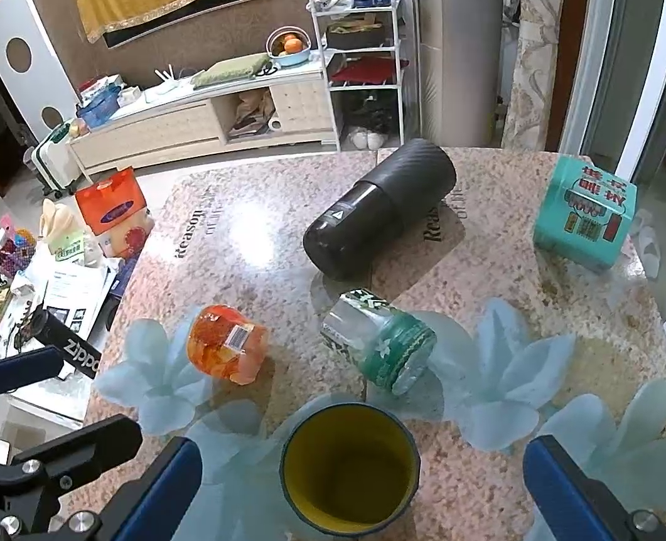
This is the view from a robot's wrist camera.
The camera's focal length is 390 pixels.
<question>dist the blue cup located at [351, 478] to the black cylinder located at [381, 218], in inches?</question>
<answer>9.3 in.</answer>
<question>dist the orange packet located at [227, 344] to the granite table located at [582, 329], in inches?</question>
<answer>13.2 in.</answer>
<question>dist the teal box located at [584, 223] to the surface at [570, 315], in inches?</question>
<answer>3.7 in.</answer>
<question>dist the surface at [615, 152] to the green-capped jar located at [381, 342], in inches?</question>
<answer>66.8 in.</answer>
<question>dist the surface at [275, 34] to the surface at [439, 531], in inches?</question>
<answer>76.7 in.</answer>
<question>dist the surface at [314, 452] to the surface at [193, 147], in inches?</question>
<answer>82.0 in.</answer>
